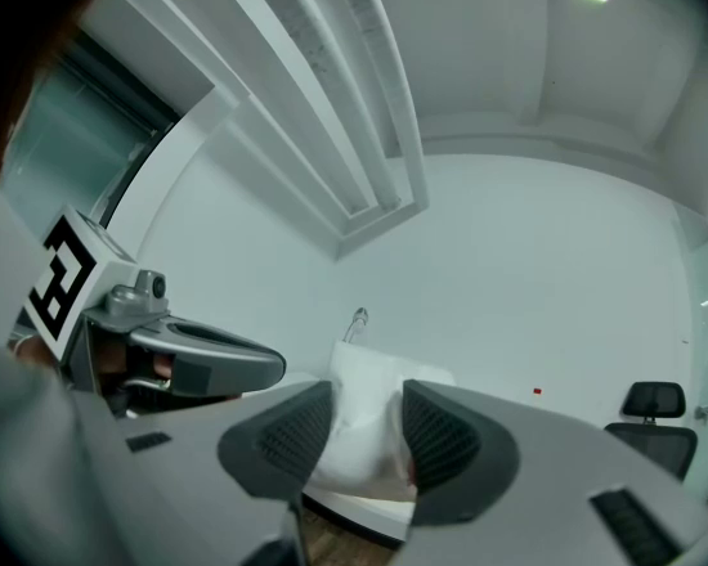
**the camera and the tissues at (363, 400) less than 0.2 meters apart? True or false?**
true

**I want to know how far the point at (354, 432) is from the camera. I need it in metres. Digits only.**
0.101

**For the log: distance between the tissues at (363, 400) and the point at (272, 127)? I need it in metres. Digits only.**
1.089

**The point at (312, 297) is how far from the camera? I need it in metres. Digits only.**
1.085

